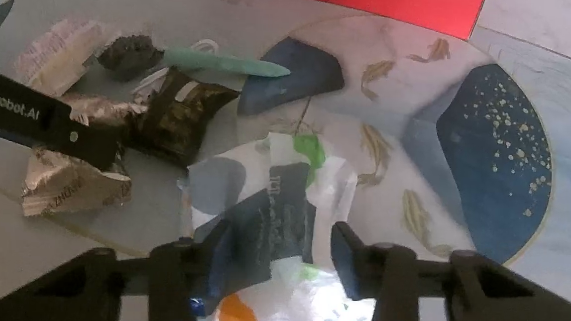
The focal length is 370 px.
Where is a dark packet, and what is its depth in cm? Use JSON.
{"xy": [170, 131], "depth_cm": 21.3}
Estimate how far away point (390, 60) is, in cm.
29.0
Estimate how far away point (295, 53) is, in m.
0.294
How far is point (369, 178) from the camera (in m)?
0.226
